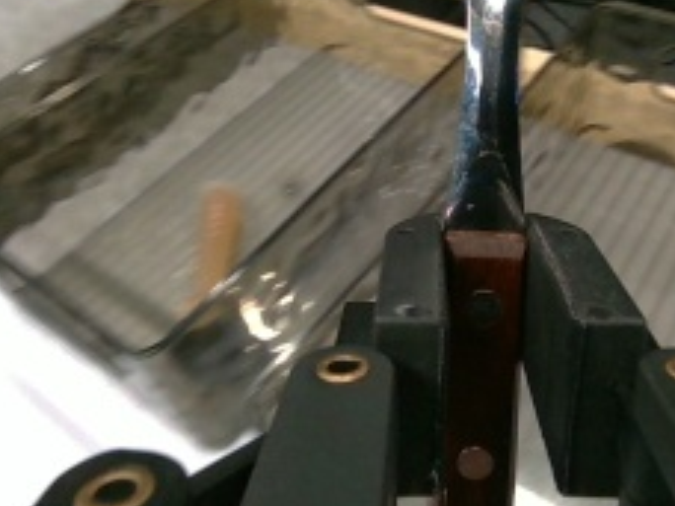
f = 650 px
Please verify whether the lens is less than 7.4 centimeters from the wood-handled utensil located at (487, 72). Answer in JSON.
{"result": false}
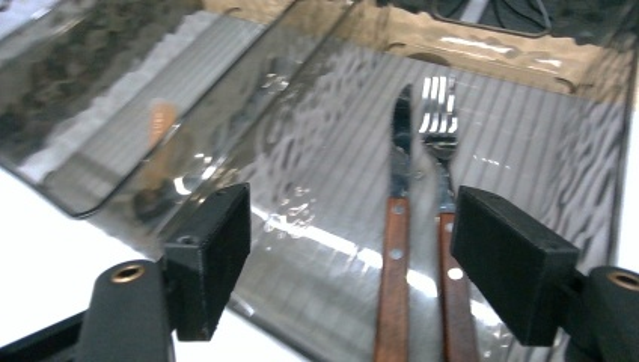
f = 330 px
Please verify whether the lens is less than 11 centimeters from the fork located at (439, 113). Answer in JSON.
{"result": false}
